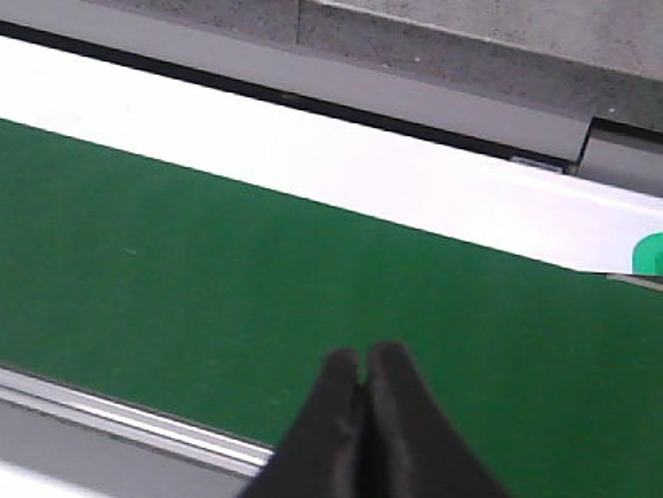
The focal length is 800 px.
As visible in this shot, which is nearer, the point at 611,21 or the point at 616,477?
the point at 616,477

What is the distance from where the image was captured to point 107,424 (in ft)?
1.089

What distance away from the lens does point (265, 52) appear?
1.935 feet

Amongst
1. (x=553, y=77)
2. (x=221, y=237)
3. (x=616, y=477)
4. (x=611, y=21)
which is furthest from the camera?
(x=611, y=21)

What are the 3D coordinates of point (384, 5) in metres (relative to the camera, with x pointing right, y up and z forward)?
(0.037, 0.170, 0.549)

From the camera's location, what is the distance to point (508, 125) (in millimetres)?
575

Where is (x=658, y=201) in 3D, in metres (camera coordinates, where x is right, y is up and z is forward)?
(0.235, 0.034, 0.564)

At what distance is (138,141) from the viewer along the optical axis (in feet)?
1.837

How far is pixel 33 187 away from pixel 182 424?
6.54 inches

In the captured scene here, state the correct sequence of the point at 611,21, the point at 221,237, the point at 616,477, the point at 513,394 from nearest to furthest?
the point at 616,477, the point at 513,394, the point at 221,237, the point at 611,21

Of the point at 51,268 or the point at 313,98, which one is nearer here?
the point at 51,268

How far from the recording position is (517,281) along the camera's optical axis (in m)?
0.393

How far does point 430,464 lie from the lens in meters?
0.083

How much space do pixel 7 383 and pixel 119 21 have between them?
0.357 meters

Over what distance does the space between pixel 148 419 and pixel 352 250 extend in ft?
0.425

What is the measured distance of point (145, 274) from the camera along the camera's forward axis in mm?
376

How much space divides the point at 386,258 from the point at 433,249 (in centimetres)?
2.6

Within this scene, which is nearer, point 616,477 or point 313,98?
point 616,477

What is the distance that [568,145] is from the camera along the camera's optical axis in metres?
0.572

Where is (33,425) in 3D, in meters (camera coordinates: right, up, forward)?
(-0.139, -0.082, 0.390)

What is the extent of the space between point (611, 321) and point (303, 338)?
14.7 centimetres

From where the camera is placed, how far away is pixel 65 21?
0.625 metres

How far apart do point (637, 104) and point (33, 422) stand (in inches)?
16.11
